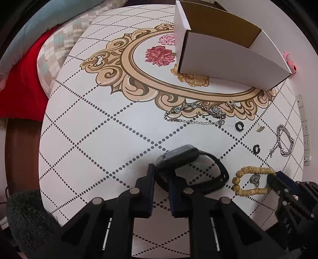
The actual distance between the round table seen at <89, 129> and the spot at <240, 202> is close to 21.8 centimetres.
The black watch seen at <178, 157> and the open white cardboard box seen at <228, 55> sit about 12.8 centimetres from each other.
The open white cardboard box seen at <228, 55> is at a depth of 10.3 centimetres.
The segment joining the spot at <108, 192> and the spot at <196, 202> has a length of 10.2 centimetres.
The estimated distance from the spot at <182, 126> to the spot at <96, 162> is 10.8 centimetres.
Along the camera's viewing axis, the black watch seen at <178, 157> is 10.7 centimetres out.
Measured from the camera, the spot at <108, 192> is 12.1 centimetres away.
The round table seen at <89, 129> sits 13.3 centimetres from the camera.
